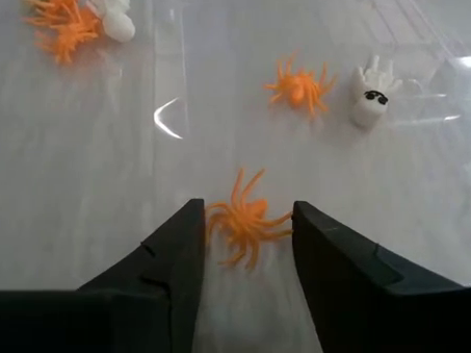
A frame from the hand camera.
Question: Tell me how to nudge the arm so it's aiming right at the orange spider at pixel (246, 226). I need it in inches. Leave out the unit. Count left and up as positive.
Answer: (0.1, -0.1)

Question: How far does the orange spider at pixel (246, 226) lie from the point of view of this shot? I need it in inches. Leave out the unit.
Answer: 4.3

